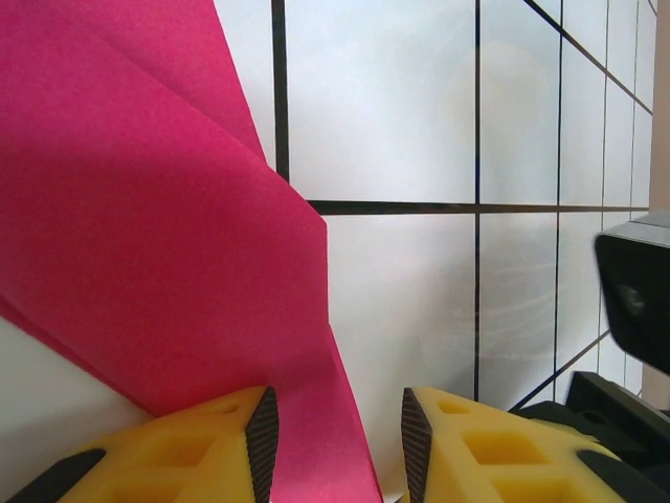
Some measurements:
> Tell me which way, left or right, the TCP should go for the pink paper at (163, 261).
Left
> For the hand to aim right at the pink paper at (163, 261), up or down according to its camera?
Up
